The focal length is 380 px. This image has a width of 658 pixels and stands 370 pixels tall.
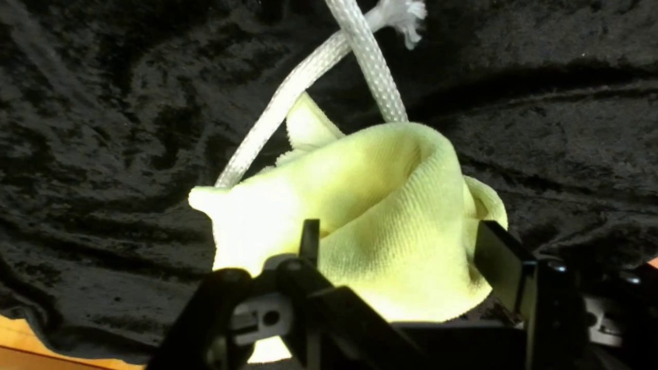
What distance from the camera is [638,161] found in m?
0.276

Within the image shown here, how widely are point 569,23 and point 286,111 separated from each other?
0.174 m

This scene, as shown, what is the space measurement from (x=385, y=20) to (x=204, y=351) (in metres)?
0.190

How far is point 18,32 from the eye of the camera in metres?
0.214

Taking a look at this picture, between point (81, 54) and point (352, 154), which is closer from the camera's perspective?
point (352, 154)

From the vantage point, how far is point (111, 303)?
366 millimetres

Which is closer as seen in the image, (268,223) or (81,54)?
(268,223)

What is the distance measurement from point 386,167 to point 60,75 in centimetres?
20.5

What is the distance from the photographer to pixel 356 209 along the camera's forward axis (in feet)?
0.599

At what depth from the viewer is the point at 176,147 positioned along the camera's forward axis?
260 mm

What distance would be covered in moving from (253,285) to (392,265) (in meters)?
0.060

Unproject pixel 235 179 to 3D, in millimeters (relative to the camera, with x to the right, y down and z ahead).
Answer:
(-67, -6, 266)

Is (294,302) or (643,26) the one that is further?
(643,26)

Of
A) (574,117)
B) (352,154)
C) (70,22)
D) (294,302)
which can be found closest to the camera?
(294,302)

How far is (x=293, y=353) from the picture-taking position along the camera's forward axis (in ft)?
0.376

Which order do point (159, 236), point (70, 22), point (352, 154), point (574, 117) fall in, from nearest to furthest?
point (352, 154)
point (70, 22)
point (574, 117)
point (159, 236)

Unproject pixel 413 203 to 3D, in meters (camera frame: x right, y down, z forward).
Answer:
(0.033, 0.007, 0.151)

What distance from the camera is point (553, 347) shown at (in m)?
0.078

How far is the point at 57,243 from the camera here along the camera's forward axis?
314mm

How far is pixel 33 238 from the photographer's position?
0.310 meters

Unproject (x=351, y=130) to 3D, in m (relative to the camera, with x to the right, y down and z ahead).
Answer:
(0.014, -0.038, 0.255)

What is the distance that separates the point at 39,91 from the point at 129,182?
78 mm

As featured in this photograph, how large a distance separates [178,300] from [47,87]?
0.719ft
